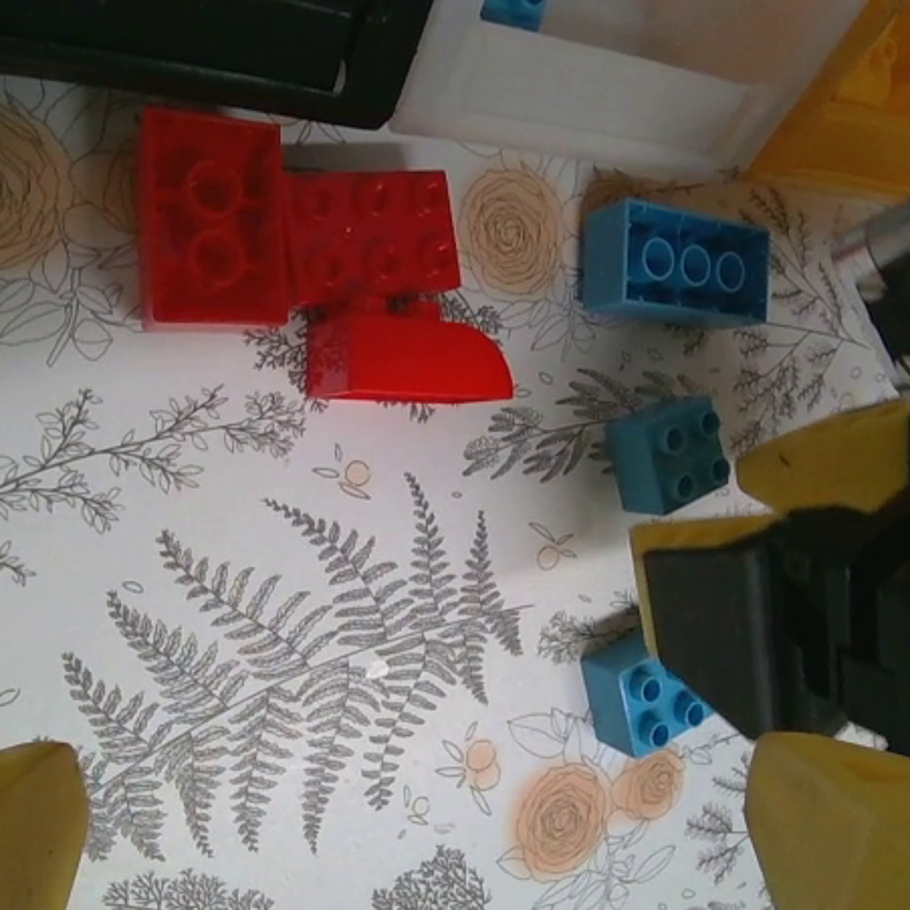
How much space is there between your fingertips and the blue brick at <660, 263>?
8.0 inches from the fingertips.
